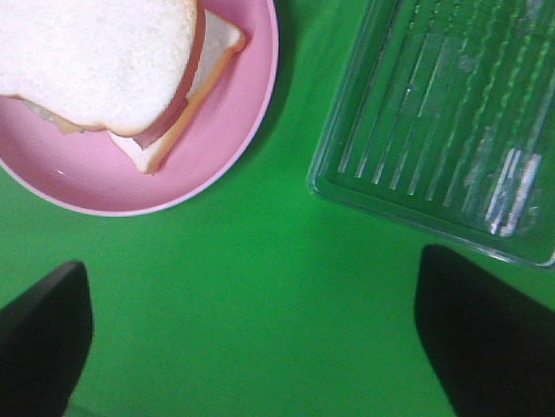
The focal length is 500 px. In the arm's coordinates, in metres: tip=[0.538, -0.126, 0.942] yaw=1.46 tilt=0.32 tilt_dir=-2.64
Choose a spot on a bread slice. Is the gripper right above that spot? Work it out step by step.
Bread slice: pixel (92, 31)
Spot straight below the gripper: (296, 177)
Gap right in the picture ≈ -0.114 m
Gap up in the picture ≈ 0.086 m
Picture right, in the arm's axes = (cos(yaw), sin(yaw)) = (cos(1.46), sin(1.46)) = (0.111, 0.994)
Picture up, in the arm's axes = (-sin(yaw), cos(yaw)) = (-0.994, 0.111)
Move = gap right × picture right + gap up × picture up = -0.114 × (0.111, 0.994) + 0.086 × (-0.994, 0.111) = (-0.098, -0.104) m
New position = tip + move = (0.538, -0.126) + (-0.098, -0.104) = (0.440, -0.230) m
Distance to move = √((-0.098)² + (-0.104)²) = 0.143 m
Lined up (within 0.02 m)? 0.143 ≥ 0.02, so no
